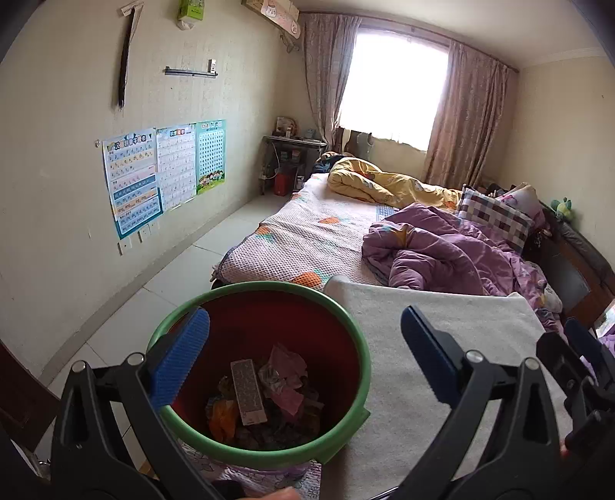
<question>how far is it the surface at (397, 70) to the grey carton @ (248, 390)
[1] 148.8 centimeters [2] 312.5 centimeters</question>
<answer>2</answer>
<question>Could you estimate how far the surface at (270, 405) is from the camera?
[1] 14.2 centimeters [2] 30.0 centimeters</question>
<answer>2</answer>
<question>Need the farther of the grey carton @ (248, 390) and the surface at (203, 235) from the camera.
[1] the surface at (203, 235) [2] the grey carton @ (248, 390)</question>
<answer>1</answer>
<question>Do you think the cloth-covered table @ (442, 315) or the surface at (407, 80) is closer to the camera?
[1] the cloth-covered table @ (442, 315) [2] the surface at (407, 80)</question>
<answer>1</answer>
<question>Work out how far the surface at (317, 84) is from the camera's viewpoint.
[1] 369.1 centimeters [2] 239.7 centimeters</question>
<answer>2</answer>
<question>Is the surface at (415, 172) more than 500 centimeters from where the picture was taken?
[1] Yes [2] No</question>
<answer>2</answer>
